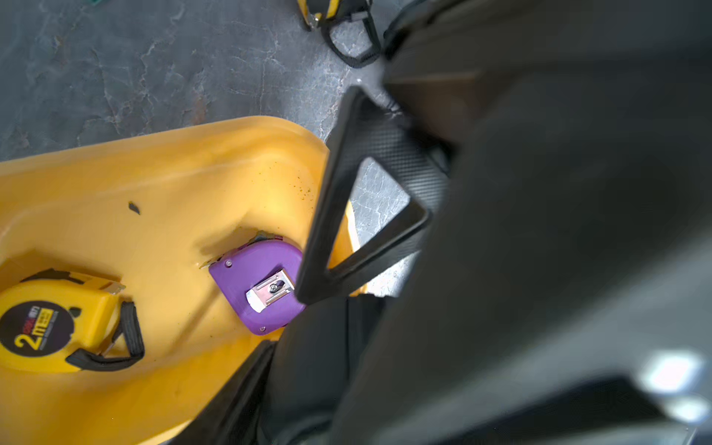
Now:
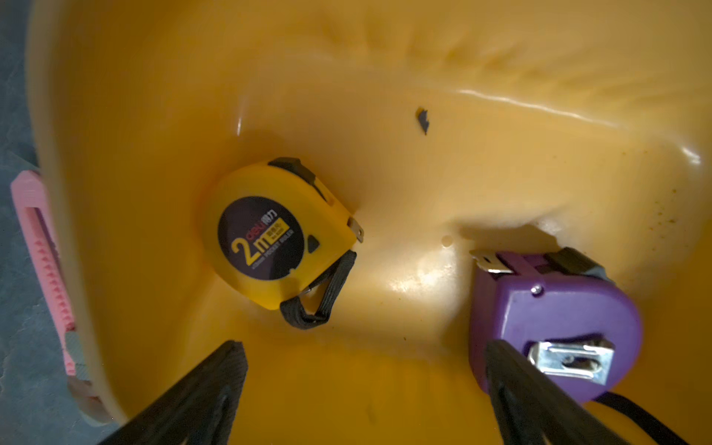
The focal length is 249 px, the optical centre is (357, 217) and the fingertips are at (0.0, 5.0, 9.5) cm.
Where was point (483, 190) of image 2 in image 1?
[197, 224]
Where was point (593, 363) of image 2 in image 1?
[286, 282]
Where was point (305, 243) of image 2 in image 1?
[70, 314]
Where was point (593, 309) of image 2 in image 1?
[267, 255]
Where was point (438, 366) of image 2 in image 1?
[238, 339]
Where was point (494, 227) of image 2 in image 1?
[219, 239]
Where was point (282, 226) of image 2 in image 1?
[47, 312]
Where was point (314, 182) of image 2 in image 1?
[68, 276]
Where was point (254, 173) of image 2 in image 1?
[12, 291]
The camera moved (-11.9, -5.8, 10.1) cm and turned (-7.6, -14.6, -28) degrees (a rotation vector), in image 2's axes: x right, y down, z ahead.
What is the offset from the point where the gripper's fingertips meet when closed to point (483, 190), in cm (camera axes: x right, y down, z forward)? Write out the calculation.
In image 1: (197, 224)
Lens distortion: small
With the camera's turn undone = (197, 224) rotated by (7.6, 14.6, 28) degrees = (292, 138)
Disparity in x = 292 - 483 = -191 px
Pixels from centre = 292 - 357 = -65 px
Depth = (focal length * move right - pixels from centre * move ahead) / disparity = (249 * (-11.9) - (-65) * 10.1) / (-191) = (-2963.1 - (-656.5)) / (-191) = -2306.6 / (-191) = 12.1 cm
Right of the camera = (x - centre x) * depth / focal length = (483 - 357) * 12.1 / 249 = 6.1 cm
Down from the camera = (y - centre y) * depth / focal length = (190 - 217) * 12.1 / 249 = -1.3 cm
Offset = (right, down, depth) - fingertips = (6.1, -1.3, 12.1) - (0.0, 5.0, 9.5) = (6.1, -6.3, 2.6) cm
Is that point where the fingertips would close? no
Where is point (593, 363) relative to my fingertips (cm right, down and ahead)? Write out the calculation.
In image 1: (286, 282)
Lens distortion: small
With the camera's turn undone = (286, 282) rotated by (7.6, 14.6, 28) degrees = (337, 223)
Disparity in x = 337 - 593 = -256 px
Pixels from centre = 337 - 357 = -20 px
Depth = (focal length * move right - pixels from centre * move ahead) / disparity = (249 * (-11.9) - (-20) * 10.1) / (-256) = (-2963.1 - (-202)) / (-256) = -2761.1 / (-256) = 10.8 cm
Right of the camera ~ 10.3 cm
Down from the camera ~ 6.0 cm
Offset = (right, down, depth) - fingertips = (10.3, 6.0, 10.8) - (0.0, 5.0, 9.5) = (10.3, 1.0, 1.3) cm
Is that point where the fingertips would close? no
